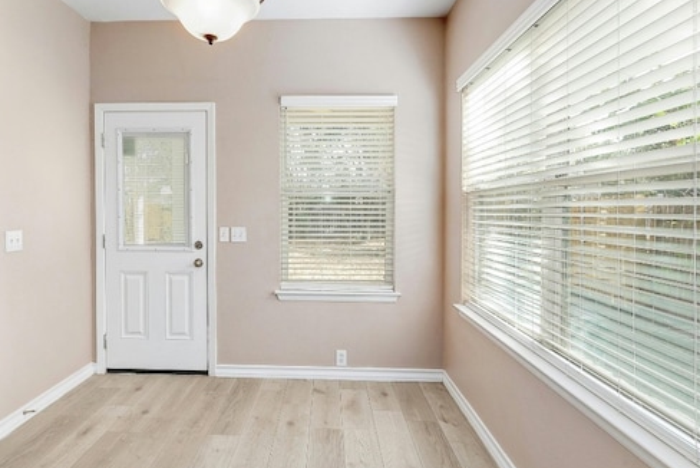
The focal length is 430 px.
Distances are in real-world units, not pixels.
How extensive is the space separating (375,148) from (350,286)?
1.06 m

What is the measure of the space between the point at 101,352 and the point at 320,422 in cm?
189

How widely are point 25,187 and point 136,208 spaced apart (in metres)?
0.82

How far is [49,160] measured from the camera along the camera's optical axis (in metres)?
2.75

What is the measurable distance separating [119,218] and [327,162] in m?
1.68

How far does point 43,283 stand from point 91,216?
2.35ft

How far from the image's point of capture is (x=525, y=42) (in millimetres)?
2040

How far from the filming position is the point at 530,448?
6.27ft

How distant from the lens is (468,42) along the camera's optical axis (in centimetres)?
282

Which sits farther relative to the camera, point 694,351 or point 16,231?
point 16,231

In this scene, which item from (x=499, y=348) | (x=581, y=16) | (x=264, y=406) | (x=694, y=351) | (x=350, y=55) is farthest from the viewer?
(x=350, y=55)

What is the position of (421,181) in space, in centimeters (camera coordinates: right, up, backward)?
(52, 39, -331)

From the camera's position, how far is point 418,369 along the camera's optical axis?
3.35m

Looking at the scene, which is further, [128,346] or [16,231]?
[128,346]

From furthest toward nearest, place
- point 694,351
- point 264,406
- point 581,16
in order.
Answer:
point 264,406
point 581,16
point 694,351

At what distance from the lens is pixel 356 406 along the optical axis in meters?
2.85

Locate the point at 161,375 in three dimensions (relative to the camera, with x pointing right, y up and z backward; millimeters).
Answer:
(-1478, -1105, -3227)

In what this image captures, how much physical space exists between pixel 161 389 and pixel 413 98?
2.82 metres

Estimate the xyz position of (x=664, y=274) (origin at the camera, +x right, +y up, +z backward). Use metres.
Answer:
(0.83, -0.11, -1.24)

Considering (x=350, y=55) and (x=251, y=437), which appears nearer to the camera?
(x=251, y=437)

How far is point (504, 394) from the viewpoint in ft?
7.19

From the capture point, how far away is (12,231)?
2393 millimetres

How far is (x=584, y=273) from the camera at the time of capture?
5.31ft
